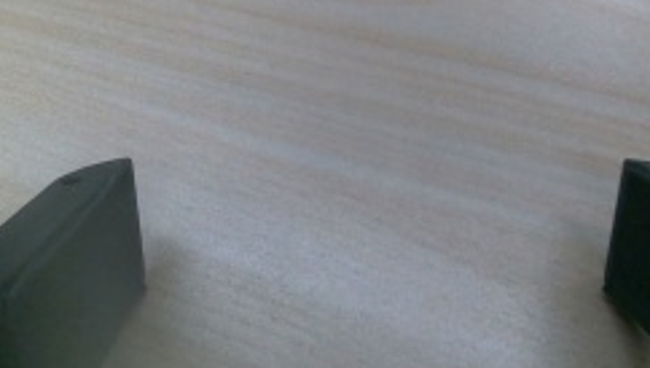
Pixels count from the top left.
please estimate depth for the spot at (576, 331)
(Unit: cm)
12.2 centimeters.

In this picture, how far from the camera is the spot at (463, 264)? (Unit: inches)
5.0 inches.

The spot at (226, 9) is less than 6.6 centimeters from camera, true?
No.

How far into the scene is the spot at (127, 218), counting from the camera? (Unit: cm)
9.5 centimeters.

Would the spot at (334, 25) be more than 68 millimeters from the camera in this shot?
Yes.

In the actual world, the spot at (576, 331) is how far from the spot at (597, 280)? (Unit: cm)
1.2 centimeters.

